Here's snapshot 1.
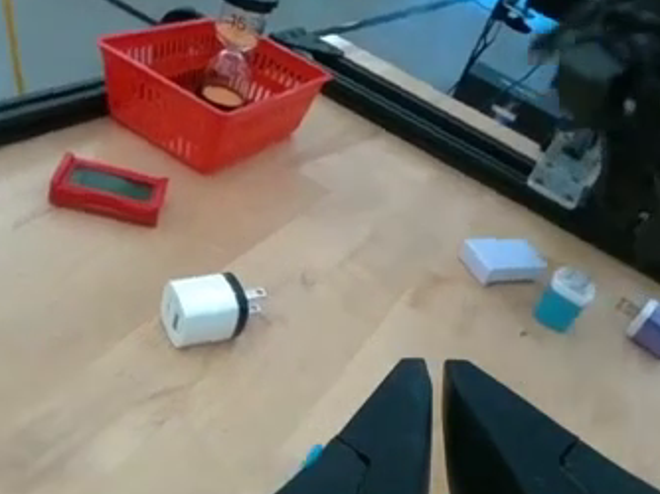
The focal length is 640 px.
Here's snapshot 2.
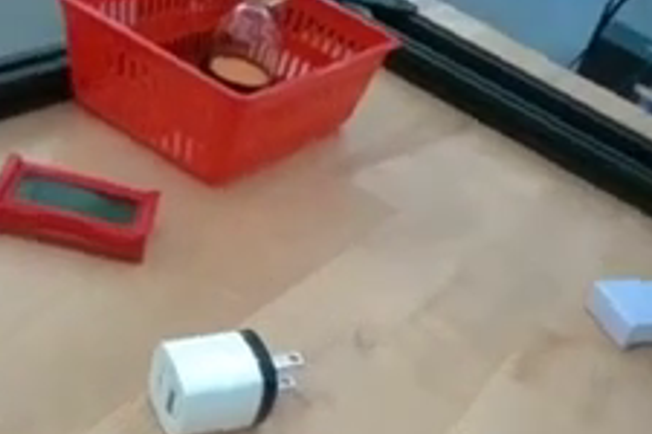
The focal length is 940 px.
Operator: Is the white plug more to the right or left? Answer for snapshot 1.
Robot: left
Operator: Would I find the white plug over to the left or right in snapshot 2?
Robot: left
